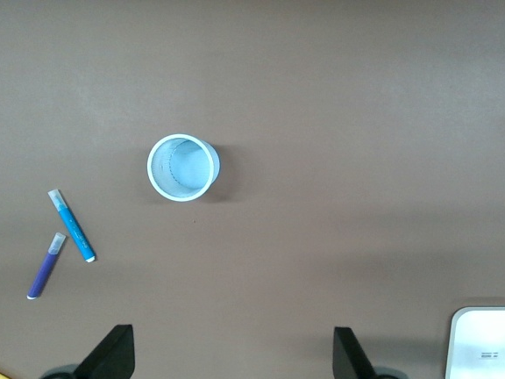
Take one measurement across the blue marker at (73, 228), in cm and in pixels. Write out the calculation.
Real size ≈ 13.3 cm
Edges: (52, 190), (92, 261)
Apparent size = √((92 − 52)² + (261 − 190)²) = 81 px
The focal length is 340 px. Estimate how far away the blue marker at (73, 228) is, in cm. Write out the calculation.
Distance = focal length × real size ÷ apparent size = 340 × 13.3 ÷ 81 = 55.8 cm
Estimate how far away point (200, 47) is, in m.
0.517
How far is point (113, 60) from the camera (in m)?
0.522
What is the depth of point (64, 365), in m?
0.622
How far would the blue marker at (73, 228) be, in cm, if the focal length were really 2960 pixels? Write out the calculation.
Distance = focal length × real size ÷ apparent size = 2960 × 13.3 ÷ 81 = 486.0 cm
